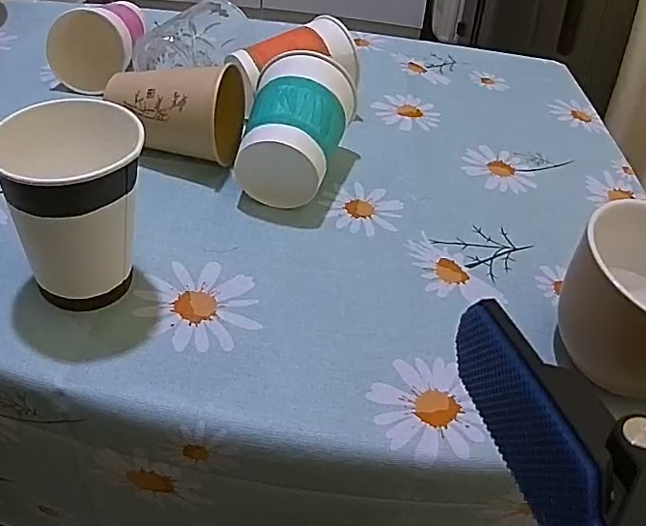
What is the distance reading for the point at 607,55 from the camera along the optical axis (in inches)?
47.31

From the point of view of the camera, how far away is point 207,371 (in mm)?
278

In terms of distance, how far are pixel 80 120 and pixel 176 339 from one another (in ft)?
0.395

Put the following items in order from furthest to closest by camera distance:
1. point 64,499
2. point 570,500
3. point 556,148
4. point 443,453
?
point 556,148
point 64,499
point 443,453
point 570,500

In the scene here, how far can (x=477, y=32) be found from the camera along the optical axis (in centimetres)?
131.0

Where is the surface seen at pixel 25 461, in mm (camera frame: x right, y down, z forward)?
(-167, 126, 307)

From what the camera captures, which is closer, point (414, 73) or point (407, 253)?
point (407, 253)

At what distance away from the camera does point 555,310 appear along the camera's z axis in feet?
1.101

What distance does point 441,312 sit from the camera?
1.071ft

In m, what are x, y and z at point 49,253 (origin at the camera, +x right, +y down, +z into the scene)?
(-0.127, -0.001, 0.259)

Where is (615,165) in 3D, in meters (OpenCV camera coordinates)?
(0.258, -0.071, 0.470)

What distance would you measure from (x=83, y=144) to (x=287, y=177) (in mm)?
129

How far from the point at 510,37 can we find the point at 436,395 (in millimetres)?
1142

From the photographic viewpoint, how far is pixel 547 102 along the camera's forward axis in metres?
0.548

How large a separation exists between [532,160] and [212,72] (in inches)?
10.43

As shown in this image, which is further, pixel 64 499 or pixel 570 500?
pixel 64 499

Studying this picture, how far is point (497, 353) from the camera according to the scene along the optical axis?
104 millimetres

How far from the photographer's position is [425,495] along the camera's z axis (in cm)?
26.9

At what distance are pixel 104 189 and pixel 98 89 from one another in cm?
25.9

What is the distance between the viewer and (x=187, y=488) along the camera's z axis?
0.959 ft

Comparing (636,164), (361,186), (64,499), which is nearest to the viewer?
(64,499)

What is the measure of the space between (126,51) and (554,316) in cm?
37.3

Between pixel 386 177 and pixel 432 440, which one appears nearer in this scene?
pixel 432 440
